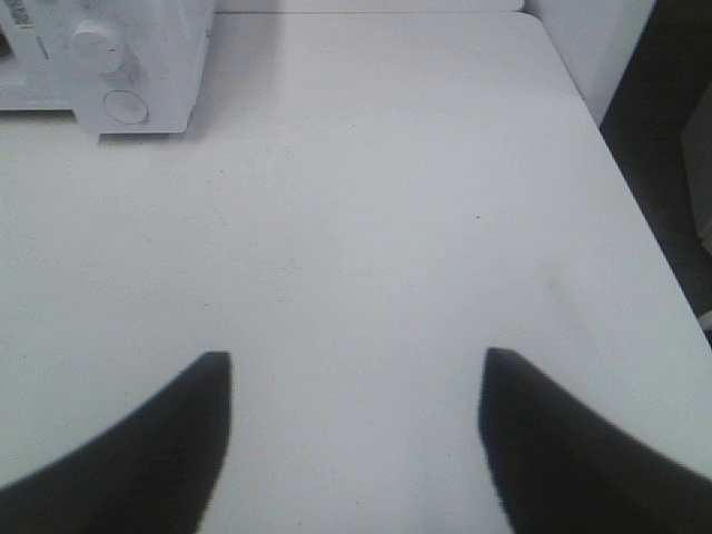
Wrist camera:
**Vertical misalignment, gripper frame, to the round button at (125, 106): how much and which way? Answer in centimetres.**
1.2 cm up

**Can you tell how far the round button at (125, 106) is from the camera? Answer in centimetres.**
48.8 cm

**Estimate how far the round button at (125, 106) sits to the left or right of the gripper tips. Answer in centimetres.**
19.3 cm to the left

